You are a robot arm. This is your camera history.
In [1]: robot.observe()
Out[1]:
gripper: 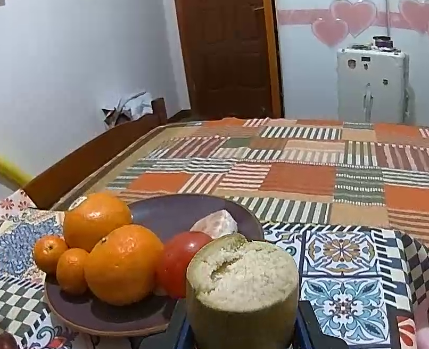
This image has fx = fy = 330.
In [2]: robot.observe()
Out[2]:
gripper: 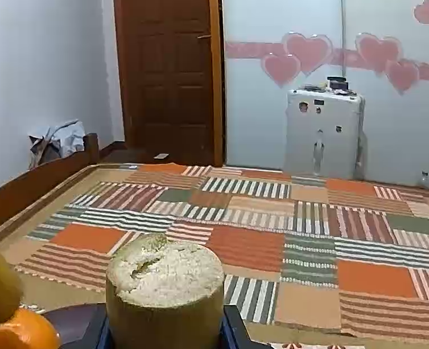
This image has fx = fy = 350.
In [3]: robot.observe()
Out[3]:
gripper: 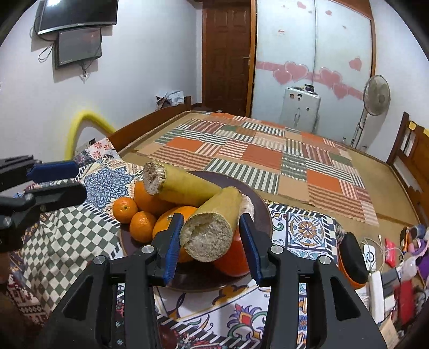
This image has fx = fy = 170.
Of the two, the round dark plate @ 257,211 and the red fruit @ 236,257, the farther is the round dark plate.
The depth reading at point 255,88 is 68.0 inches.
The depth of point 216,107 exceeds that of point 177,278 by 99.4 inches.
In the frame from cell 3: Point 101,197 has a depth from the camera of 10.2 inches.
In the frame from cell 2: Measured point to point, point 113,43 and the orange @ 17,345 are 112.0 inches apart.
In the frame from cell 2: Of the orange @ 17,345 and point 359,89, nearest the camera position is the orange @ 17,345.
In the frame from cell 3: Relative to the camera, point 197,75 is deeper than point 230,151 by 65.3 inches.
